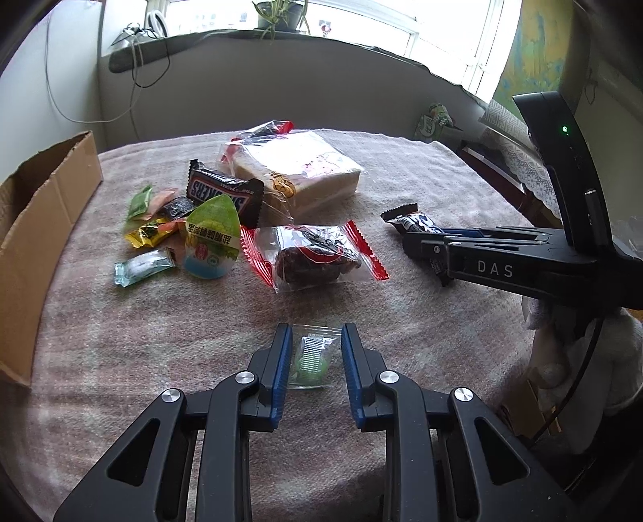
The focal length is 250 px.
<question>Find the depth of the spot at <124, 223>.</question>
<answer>Approximately 0.162 m.</answer>
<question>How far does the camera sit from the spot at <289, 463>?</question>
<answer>It's roughly 0.085 m from the lens.</answer>
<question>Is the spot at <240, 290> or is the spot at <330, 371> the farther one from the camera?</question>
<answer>My answer is the spot at <240, 290>.</answer>
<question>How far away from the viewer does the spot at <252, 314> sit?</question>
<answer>I'd estimate 0.134 m.</answer>
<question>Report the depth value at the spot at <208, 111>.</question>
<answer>Estimated at 0.557 m.</answer>
